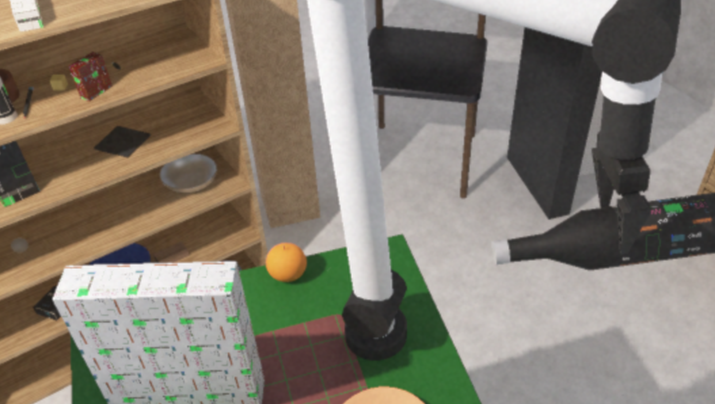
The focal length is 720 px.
What's the camera's distance to the box at (164, 336)?
A) 3.2 feet
B) 1.6 feet
C) 0.8 feet
D) 0.4 feet
Answer:
A
From the camera, how far is pixel (403, 266)?
A) 7.7 feet
B) 4.3 feet
Answer:
B
Measured from the camera, is pixel (278, 247) farther than the bottle at (655, 241)?
A) Yes
B) No
Answer:
A
From this vantage point, how far off is pixel (277, 260)?
A) 2.5 feet
B) 4.1 feet
C) 1.5 feet
D) 6.8 feet
Answer:
B
Which one is less deep in the scene, pixel (394, 346) or pixel (494, 191)?
A) pixel (494, 191)
B) pixel (394, 346)
Answer:
B
